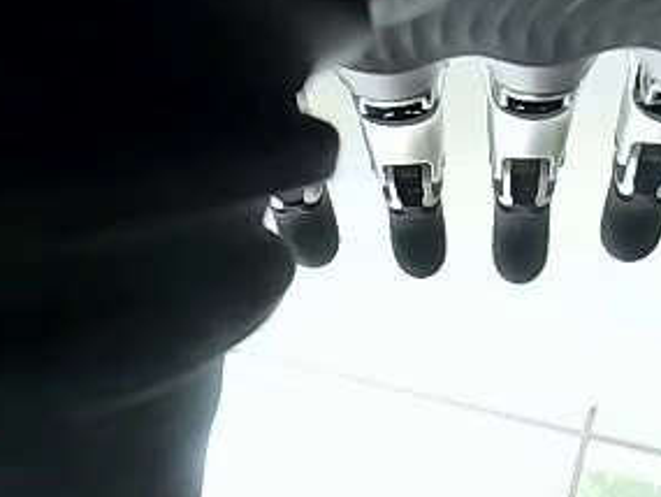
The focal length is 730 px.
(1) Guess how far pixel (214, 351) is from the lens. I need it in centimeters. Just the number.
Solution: 7.3
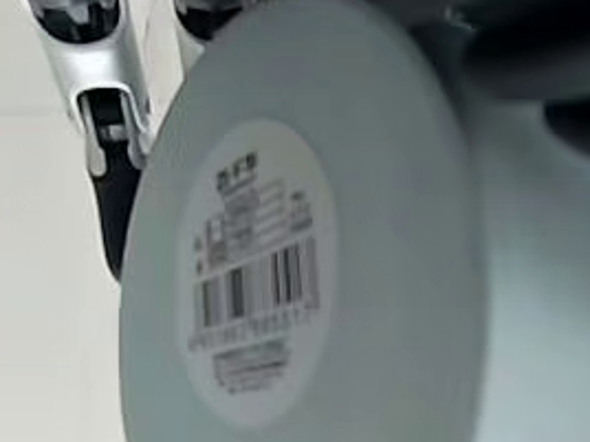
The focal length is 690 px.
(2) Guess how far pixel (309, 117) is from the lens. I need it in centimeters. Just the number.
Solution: 9.0
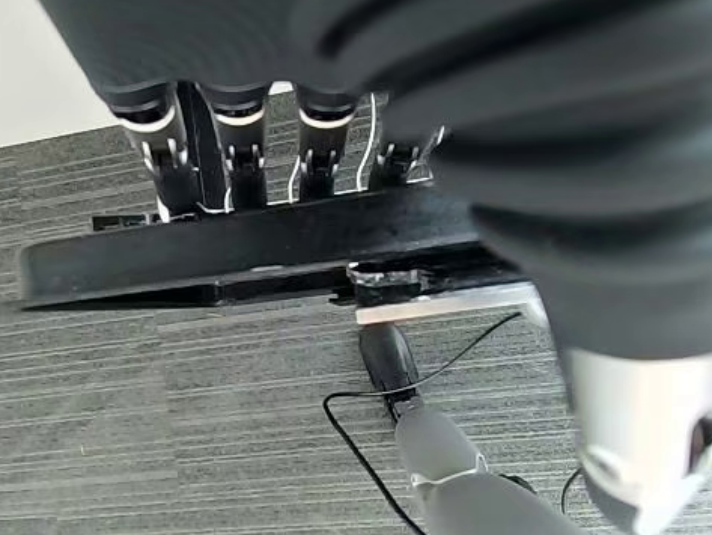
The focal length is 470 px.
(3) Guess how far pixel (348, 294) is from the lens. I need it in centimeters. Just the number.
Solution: 22.7
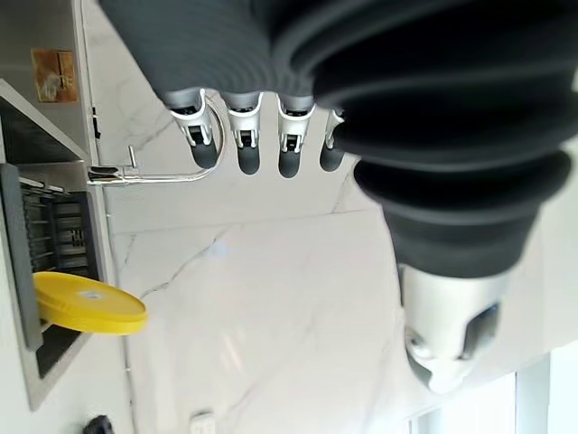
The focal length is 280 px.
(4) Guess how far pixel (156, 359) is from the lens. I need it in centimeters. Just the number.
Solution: 76.3
